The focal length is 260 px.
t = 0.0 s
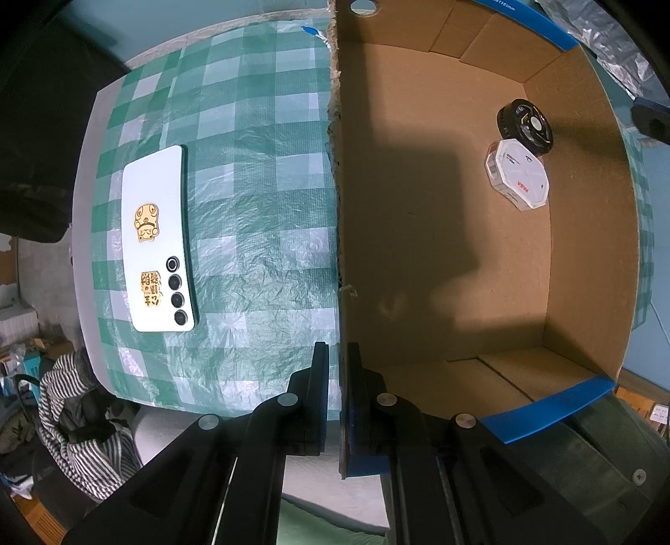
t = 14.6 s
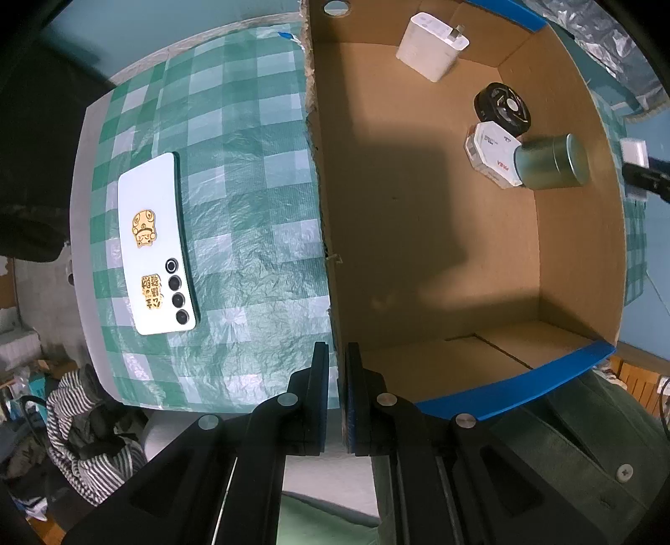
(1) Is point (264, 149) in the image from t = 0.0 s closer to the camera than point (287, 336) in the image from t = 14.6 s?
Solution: yep
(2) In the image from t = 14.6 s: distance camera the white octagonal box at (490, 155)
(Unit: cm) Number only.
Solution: 17.2
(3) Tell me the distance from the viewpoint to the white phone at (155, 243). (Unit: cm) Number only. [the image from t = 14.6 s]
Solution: 18.6
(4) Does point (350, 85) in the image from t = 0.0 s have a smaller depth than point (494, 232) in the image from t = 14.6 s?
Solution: yep
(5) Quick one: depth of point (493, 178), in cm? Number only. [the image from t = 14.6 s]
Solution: 18.8
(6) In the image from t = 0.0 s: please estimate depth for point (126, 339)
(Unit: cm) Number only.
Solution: 19.6
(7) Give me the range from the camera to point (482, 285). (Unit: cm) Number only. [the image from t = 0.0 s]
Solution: 19.4
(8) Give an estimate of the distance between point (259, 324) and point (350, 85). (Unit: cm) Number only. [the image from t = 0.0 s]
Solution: 21.4
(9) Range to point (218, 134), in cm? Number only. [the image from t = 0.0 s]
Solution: 17.5
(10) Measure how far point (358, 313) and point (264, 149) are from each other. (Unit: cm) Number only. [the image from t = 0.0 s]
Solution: 14.8
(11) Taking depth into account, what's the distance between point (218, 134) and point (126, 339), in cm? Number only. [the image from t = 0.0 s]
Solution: 21.6
